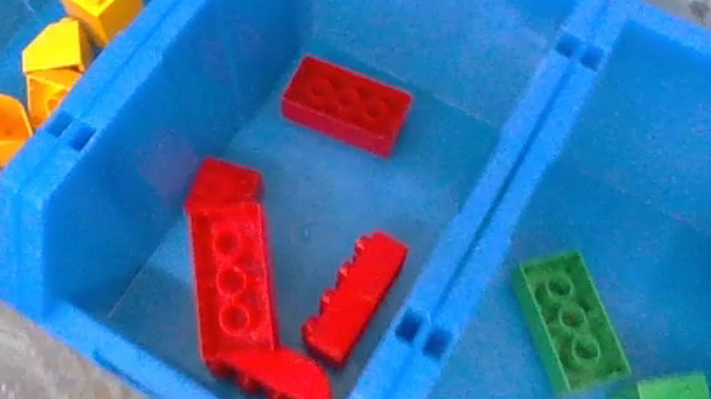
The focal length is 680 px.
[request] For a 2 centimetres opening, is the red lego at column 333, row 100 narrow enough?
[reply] no
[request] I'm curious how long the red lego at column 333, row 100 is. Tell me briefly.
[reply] My estimate is 6.4 centimetres.
